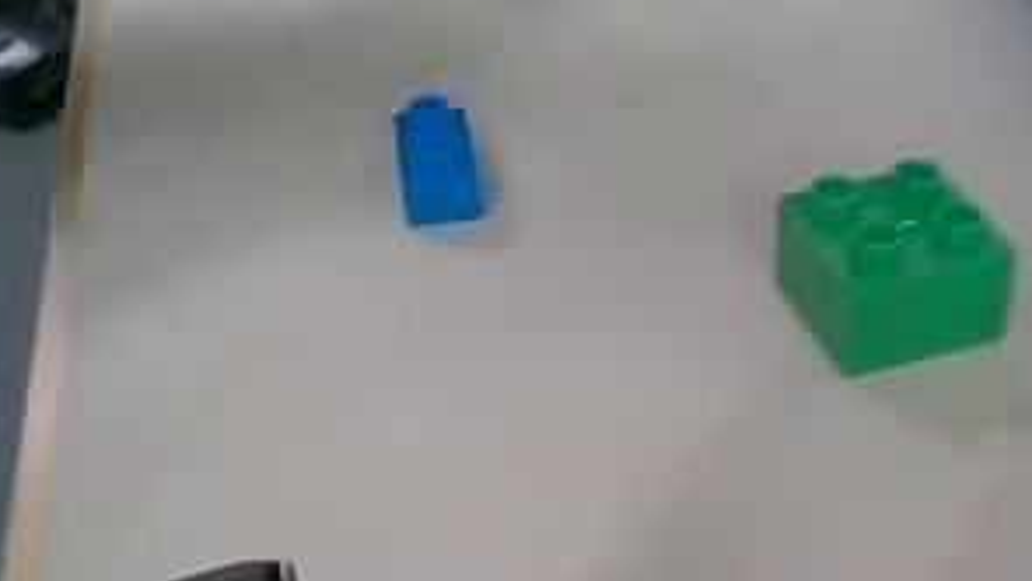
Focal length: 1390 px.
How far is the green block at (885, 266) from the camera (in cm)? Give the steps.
Actual size ≈ 4.1 cm
Edge pixels: (782, 291), (1006, 237)
Apparent size = √((1006 − 782)² + (291 − 237)²) = 230 px
Depth = focal length × actual size / apparent size = 1390 × 4.1 / 230 = 24.8 cm
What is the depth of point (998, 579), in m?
0.207
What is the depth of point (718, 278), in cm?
26.6
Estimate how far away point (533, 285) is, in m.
0.265
